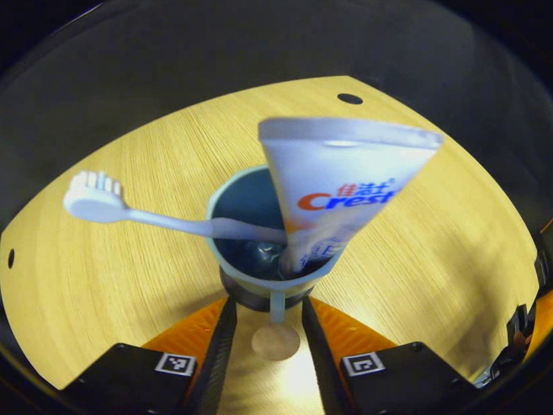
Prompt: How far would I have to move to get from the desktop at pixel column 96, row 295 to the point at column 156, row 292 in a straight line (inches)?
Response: 3.8 inches

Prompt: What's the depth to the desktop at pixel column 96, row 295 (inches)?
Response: 6.6 inches

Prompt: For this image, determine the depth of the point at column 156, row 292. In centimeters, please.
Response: 18.5 centimeters

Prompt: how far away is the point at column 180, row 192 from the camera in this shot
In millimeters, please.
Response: 242 millimeters

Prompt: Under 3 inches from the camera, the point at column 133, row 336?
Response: no

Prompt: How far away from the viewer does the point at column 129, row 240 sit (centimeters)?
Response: 21.7 centimeters

